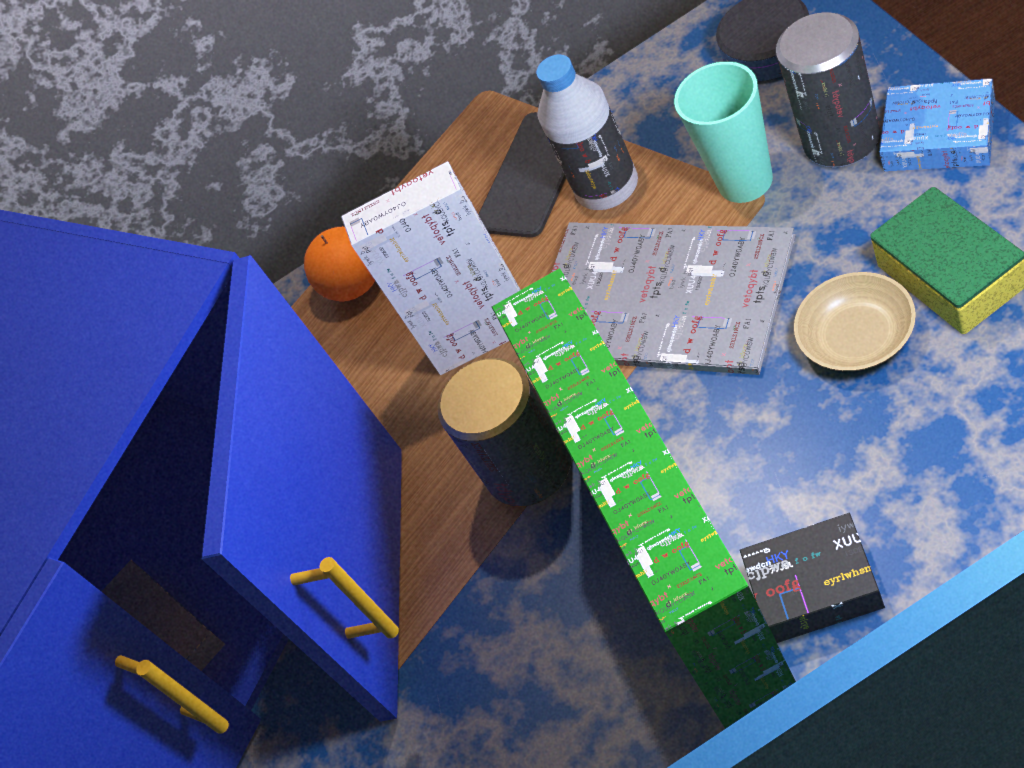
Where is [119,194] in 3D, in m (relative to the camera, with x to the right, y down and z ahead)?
(-0.440, -0.213, 1.682)

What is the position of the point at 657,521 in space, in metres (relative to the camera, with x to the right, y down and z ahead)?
(0.088, 0.083, 0.904)

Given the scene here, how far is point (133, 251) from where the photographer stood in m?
1.102

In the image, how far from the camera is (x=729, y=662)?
91.8cm

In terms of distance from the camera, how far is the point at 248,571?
945 millimetres

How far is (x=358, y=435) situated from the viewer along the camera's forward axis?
46.35 inches

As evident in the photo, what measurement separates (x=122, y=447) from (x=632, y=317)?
0.447 metres

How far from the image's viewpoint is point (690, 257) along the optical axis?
1263mm

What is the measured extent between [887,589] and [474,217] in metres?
0.420

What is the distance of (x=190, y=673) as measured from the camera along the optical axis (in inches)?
42.62

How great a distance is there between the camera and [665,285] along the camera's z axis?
1256 millimetres

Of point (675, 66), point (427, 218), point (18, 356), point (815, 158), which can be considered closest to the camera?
point (18, 356)

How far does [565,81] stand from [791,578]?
17.92 inches

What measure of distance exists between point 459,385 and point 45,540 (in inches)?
12.89

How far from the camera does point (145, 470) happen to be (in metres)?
1.344

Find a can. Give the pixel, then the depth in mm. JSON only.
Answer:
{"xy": [829, 89], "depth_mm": 1196}

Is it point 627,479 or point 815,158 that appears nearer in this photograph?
point 627,479

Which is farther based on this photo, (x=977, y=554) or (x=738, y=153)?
(x=738, y=153)
